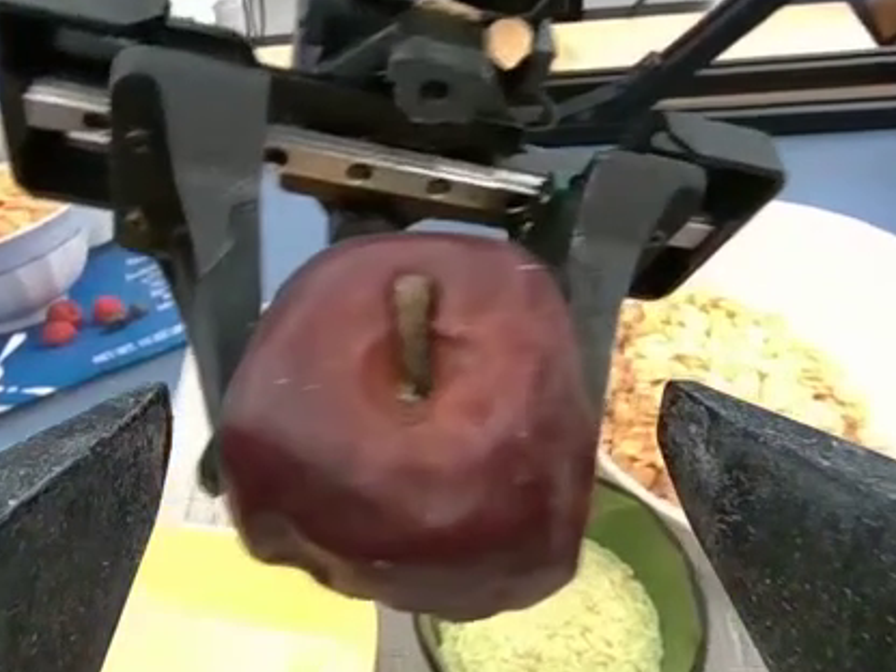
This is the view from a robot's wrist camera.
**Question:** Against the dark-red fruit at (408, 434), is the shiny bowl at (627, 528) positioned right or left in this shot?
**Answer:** right

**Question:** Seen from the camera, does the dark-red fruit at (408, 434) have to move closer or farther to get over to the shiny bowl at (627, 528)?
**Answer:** farther

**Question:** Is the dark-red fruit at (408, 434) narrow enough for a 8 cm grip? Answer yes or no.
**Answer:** yes

